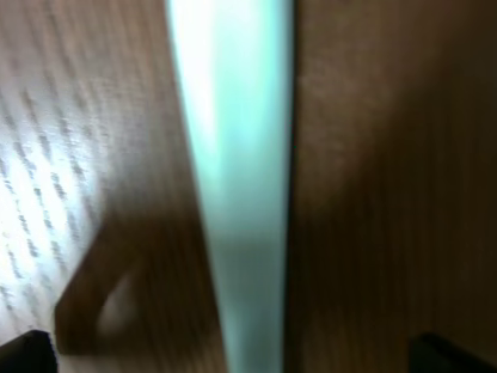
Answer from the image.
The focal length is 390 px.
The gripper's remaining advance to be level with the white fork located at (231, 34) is 1.3 cm.
